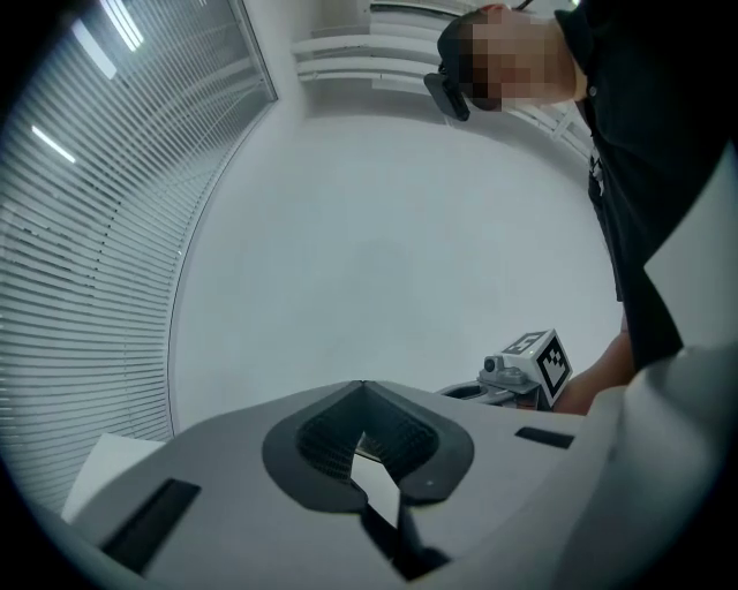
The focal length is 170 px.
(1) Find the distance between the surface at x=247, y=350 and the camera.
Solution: 26.7 in.
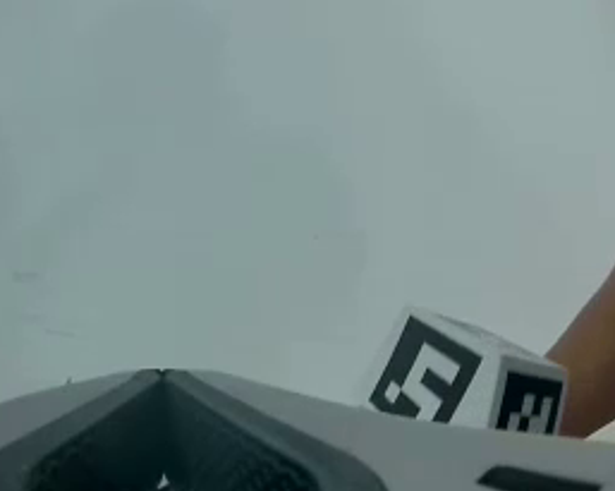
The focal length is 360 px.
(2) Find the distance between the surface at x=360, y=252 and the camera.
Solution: 29.0 in.
